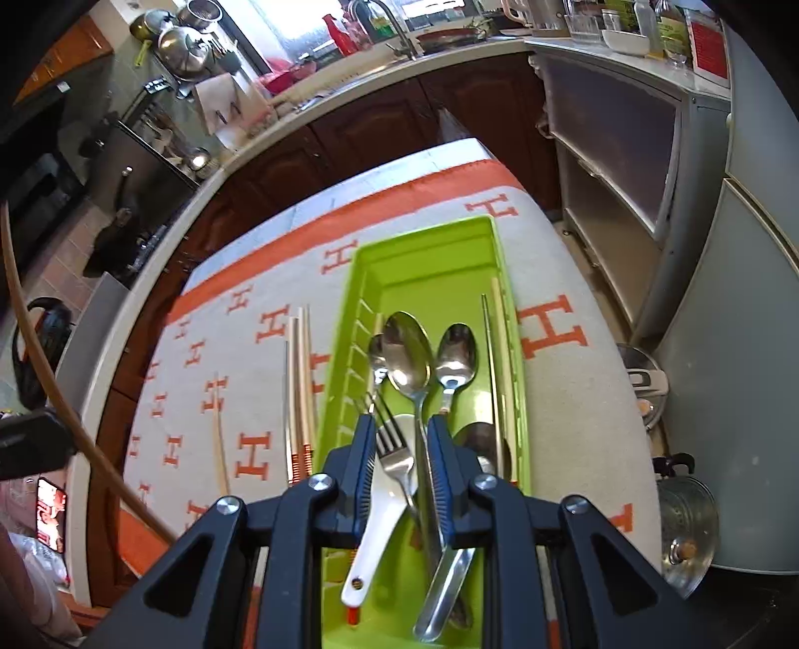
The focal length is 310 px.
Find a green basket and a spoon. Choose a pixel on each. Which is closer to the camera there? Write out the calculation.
Green basket: at (431, 273), depth ≈ 25.8 cm
Spoon: at (456, 359), depth ≈ 19.6 cm
Depths: 19.6 < 25.8
Answer: spoon
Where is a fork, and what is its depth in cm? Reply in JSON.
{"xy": [395, 456], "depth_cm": 18.1}
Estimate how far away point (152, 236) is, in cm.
70.1
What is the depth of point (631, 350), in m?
0.628
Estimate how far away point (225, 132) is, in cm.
86.6
